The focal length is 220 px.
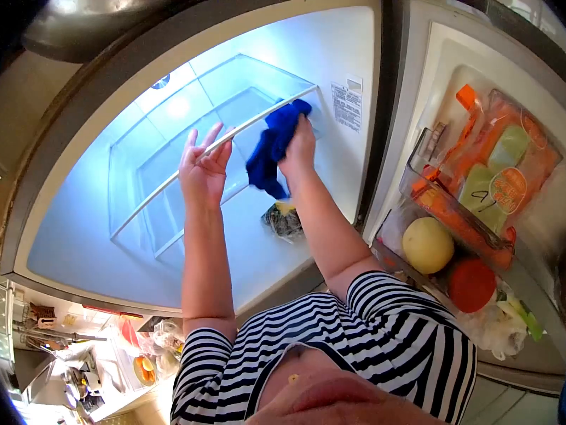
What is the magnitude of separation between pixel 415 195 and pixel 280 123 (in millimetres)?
247

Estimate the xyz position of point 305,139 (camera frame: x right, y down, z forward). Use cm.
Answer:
(3.8, -12.6, 35.7)

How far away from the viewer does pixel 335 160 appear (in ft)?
1.59

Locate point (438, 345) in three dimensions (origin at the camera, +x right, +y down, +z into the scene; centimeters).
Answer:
(13.8, 11.8, 12.9)

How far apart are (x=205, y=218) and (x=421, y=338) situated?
1.058ft

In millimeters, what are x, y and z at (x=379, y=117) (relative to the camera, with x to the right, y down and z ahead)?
(158, -161, 312)

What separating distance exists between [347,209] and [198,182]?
1.437 ft

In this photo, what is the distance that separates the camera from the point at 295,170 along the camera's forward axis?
37.1cm

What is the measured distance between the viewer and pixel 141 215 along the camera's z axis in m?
0.47

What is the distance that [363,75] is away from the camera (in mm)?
236

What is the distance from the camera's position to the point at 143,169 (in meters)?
0.57

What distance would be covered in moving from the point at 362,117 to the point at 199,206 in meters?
0.29

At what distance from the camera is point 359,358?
0.555 feet

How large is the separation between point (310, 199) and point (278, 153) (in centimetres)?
9.7

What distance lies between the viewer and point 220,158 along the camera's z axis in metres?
0.34

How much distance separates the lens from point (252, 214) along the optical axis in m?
0.76

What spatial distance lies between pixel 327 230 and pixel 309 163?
122 mm

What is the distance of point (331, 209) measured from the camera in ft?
1.25
